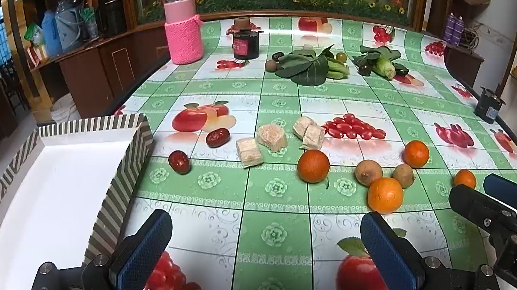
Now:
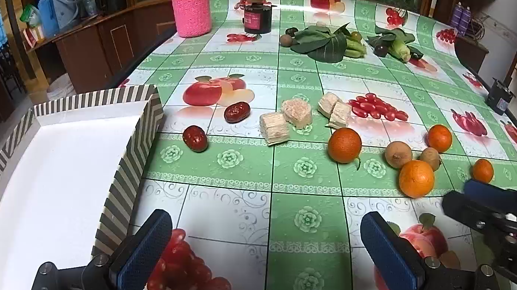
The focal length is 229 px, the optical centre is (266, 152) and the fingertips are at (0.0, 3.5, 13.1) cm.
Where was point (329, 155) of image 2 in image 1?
[299, 176]
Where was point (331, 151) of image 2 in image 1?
[299, 172]
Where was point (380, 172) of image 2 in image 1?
[350, 190]
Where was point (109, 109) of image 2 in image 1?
[106, 134]
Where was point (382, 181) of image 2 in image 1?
[352, 198]
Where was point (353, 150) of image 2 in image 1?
[319, 171]
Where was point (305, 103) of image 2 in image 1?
[279, 127]
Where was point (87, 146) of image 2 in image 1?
[85, 166]
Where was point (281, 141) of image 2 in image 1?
[255, 163]
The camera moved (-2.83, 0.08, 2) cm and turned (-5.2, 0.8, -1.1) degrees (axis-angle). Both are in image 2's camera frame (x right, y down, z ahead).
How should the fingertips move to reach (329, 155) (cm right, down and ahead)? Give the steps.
Same point in image 1: (299, 176)
Lens distortion: small
Without the rotation = (299, 176) rotated by (5.2, -0.8, 1.1) degrees = (295, 156)
Parallax in x = 295 − 329 = -34 px
Pixels from centre = 295 − 266 = 29 px
Depth = (focal length × move right − pixels from centre × move ahead) ÷ parallax = (229 × (-2.83) − 29 × 2) ÷ (-34) = (-648.07 − 58) ÷ (-34) = -706.07 ÷ (-34) = 20.8 cm
Right of the camera ≈ 5.9 cm
Down from the camera ≈ 0.4 cm
Offset = (right, down, depth) − fingertips = (5.9, 0.4, 20.8) − (0.0, 3.5, 13.1) = (5.9, -3.1, 7.7) cm
Between the fingers? no
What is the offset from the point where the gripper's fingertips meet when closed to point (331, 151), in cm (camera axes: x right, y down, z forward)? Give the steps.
Same point in image 1: (299, 172)
Lens distortion: small
Without the rotation = (299, 172) rotated by (5.2, -0.8, 1.1) degrees = (295, 152)
Parallax in x = 295 − 331 = -36 px
Pixels from centre = 295 − 266 = 29 px
Depth = (focal length × move right − pixels from centre × move ahead) ÷ parallax = (229 × (-2.83) − 29 × 2) ÷ (-36) = (-648.07 − 58) ÷ (-36) = -706.07 ÷ (-36) = 19.6 cm
Right of the camera = (x − centre x) × depth ÷ focal length = (331 − 266) × 19.6 ÷ 229 = 5.6 cm
Down from the camera = (y − centre y) × depth ÷ focal length = (151 − 152) × 19.6 ÷ 229 = -0.1 cm
Offset = (right, down, depth) − fingertips = (5.6, -0.1, 19.6) − (0.0, 3.5, 13.1) = (5.6, -3.6, 6.5) cm
Between the fingers? no
